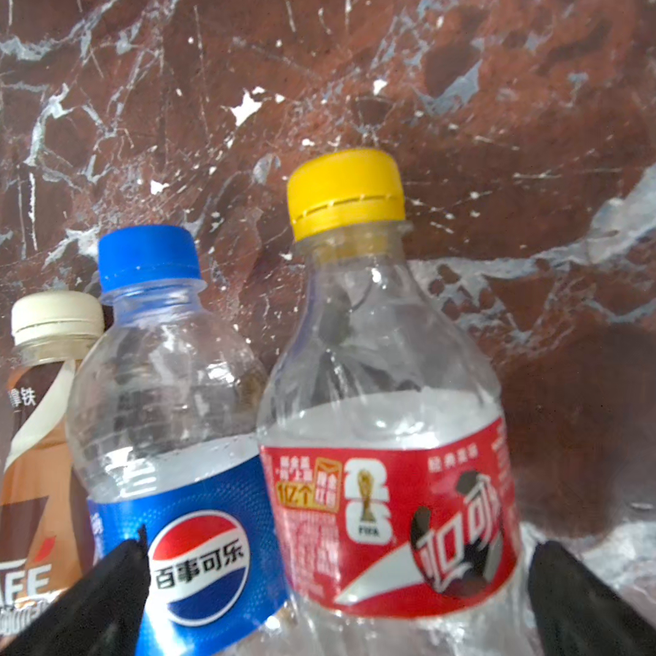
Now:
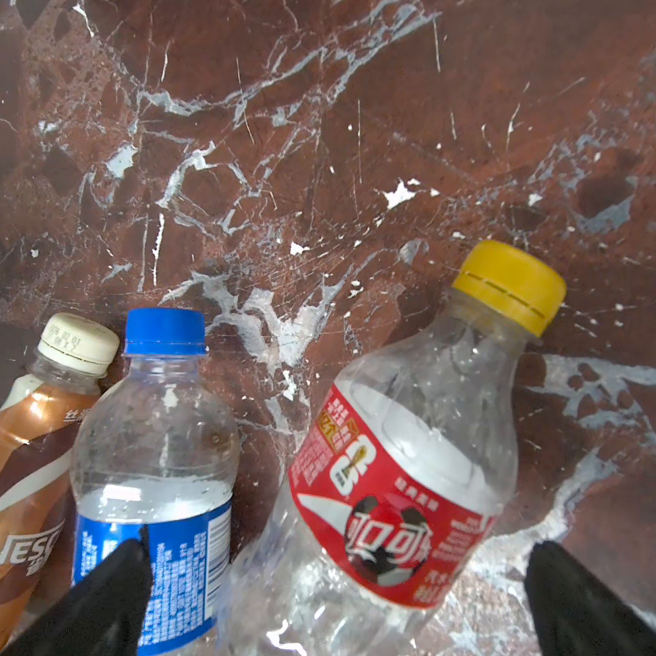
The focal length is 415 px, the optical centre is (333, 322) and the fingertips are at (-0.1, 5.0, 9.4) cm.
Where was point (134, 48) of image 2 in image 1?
out of view
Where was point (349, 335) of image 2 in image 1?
[216, 272]
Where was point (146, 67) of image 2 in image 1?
out of view
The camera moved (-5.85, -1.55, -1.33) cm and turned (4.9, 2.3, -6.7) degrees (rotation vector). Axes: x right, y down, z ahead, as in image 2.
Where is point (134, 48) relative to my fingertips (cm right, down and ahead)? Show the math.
Match in image 1: out of view, so can't triangulate
Estimated depth ≈ 22.9 cm
Right of the camera ≈ -11.0 cm
Down from the camera ≈ -14.2 cm
From the fingertips = (right, down, depth) - fingertips = (-11.0, -14.2, 22.9) - (-0.1, 5.0, 9.4) = (-10.9, -19.2, 13.5) cm
Between the fingers? no
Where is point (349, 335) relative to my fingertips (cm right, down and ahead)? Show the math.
Match in image 1: (216, 272)
Lens distortion: small
Without the rotation = (216, 272) rotated by (-4.9, -2.3, 6.7) degrees = (203, 293)
Shift in x = 203 - 349 = -146 px
Pixels from centre = 203 - 333 = -130 px
Depth = (focal length × move right - pixels from centre × move ahead) / shift = (415 × (-5.85) - (-130) × (-1.33)) / (-146) = (-2427.75 - 172.9) / (-146) = -2600.65 / (-146) = 17.8 cm
Right of the camera = (x - centre x) × depth / focal length = (349 - 333) × 17.8 / 415 = 0.7 cm
Down from the camera = (y - centre y) × depth / focal length = (335 - 322) × 17.8 / 415 = 0.6 cm
From the fingertips = (right, down, depth) - fingertips = (0.7, 0.6, 17.8) - (-0.1, 5.0, 9.4) = (0.8, -4.4, 8.4) cm
Between the fingers? no
